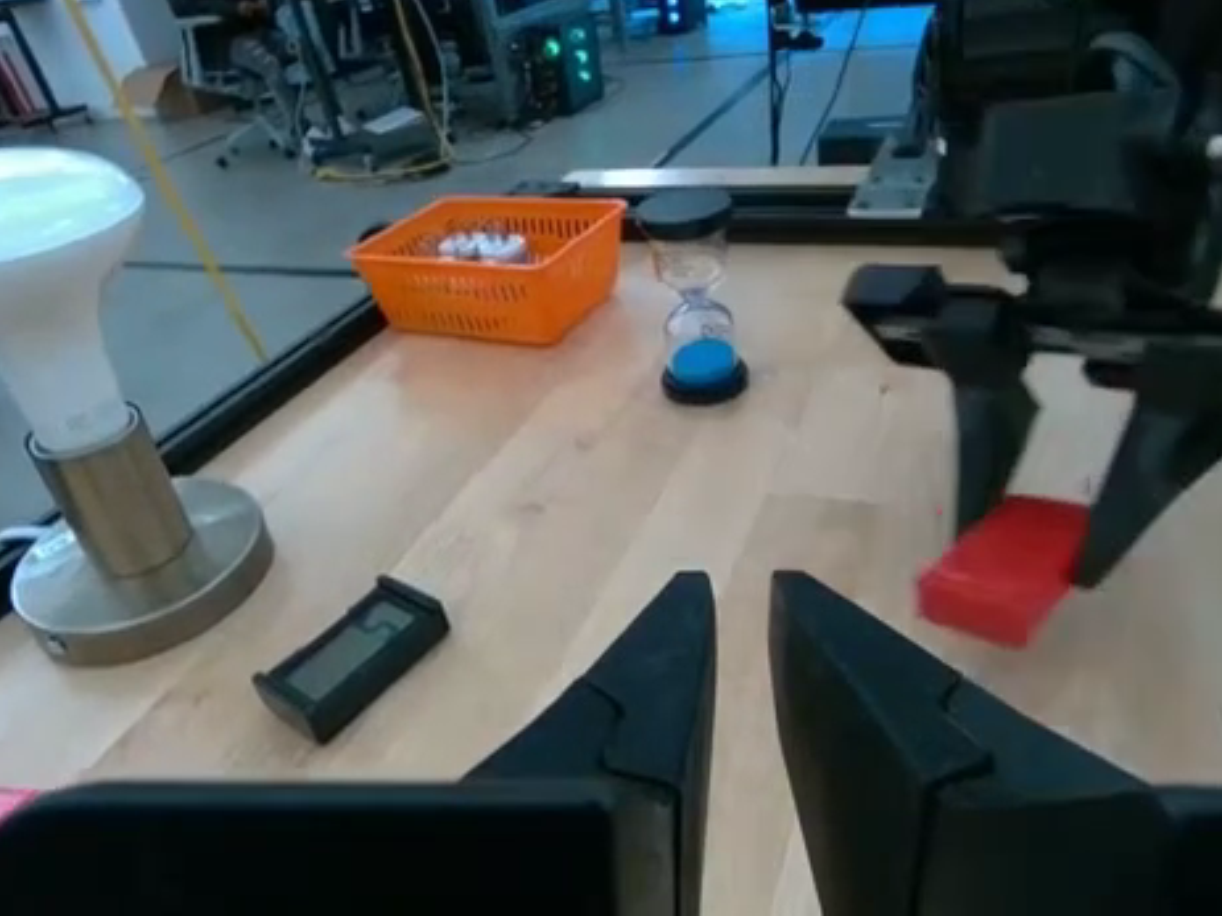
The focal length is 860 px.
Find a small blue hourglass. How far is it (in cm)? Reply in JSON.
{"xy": [684, 215], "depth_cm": 39.8}
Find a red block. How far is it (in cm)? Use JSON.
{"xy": [996, 584], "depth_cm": 24.8}
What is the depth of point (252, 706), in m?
0.305
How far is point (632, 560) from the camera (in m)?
0.345
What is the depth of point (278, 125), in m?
4.398
